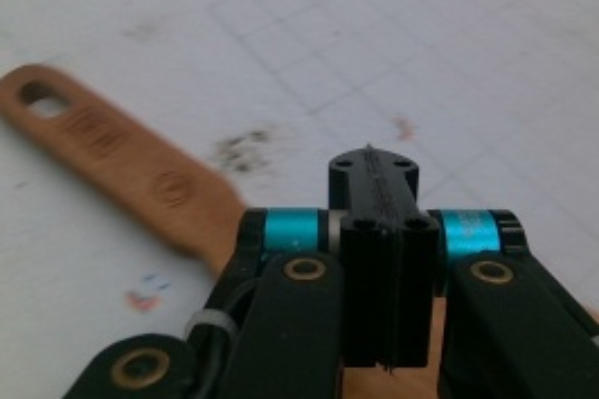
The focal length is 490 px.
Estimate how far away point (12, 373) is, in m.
0.116
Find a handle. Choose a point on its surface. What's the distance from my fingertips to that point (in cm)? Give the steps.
Where the fingertips would meet: at (363, 201), depth ≈ 11.4 cm
Handle: at (176, 197), depth ≈ 13.8 cm
Forward = object depth − fingertip depth = 13.8 − 11.4 = 2.4 cm
Right of the fingertips ≈ -5.1 cm
Down from the fingertips ≈ 0.1 cm
Distance = √(forward² + right² + down²) = √(2.4² + (-5.1)² + 0.1²) = 5.6 cm
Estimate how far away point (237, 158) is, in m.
0.157
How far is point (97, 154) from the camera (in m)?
0.146
